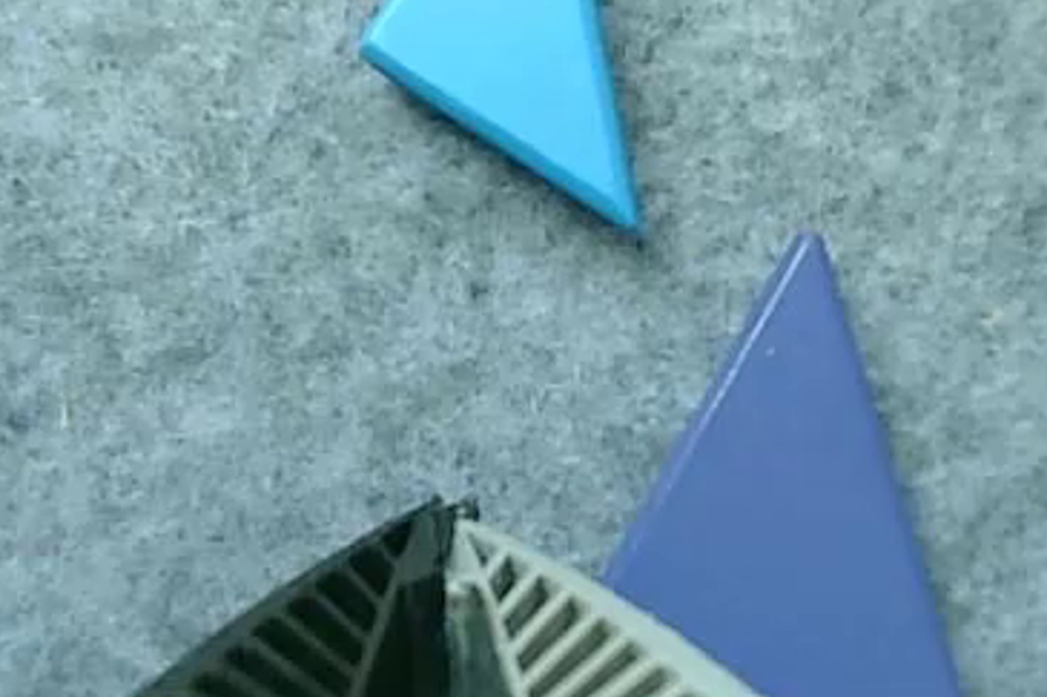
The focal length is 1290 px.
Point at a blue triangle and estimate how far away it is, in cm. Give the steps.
Position in the image: (486, 24)
Opposite edges: (361, 46), (595, 1)
Apparent span = √((595 − 361)² + (46 − 1)²) = 238 px
True span ≈ 2.4 cm
Depth = focal length × true span / apparent span = 1290 × 2.4 / 238 = 13.0 cm
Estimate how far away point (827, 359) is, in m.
0.12
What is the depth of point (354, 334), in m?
0.14
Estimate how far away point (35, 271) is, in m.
0.15
